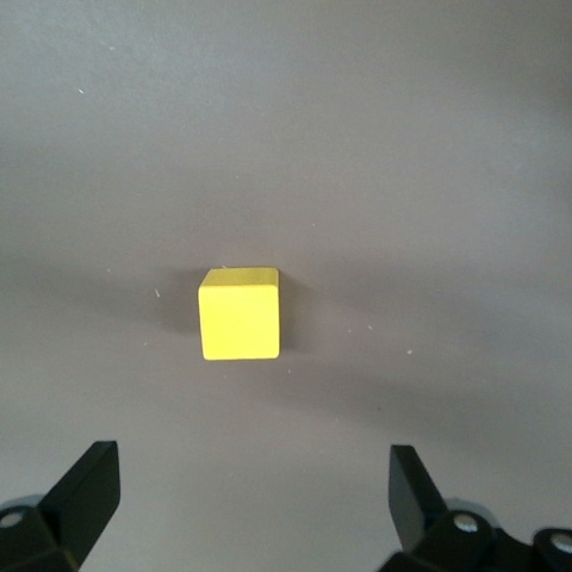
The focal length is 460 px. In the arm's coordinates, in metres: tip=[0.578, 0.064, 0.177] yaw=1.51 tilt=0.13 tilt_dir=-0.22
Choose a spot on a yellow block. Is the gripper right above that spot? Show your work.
Yellow block: at (236, 297)
Where the gripper would land: (274, 330)
Error right in the picture ≈ -0.023 m
Error up in the picture ≈ 0.023 m
Picture right, in the arm's axes = (cos(yaw), sin(yaw)) = (cos(1.51), sin(1.51)) = (0.061, 0.998)
Picture up, in the arm's axes = (-sin(yaw), cos(yaw)) = (-0.998, 0.061)
Move = error right · picture right + error up · picture up = -0.023 · (0.061, 0.998) + 0.023 · (-0.998, 0.061) = (-0.024, -0.022) m
Goal = tip + move = (0.578, 0.064) + (-0.024, -0.022) = (0.554, 0.042) m
Length of the move = √((-0.024)² + (-0.022)²) = 0.033 m
Lined up (within 0.02 m)? 0.033 ≥ 0.02, so no
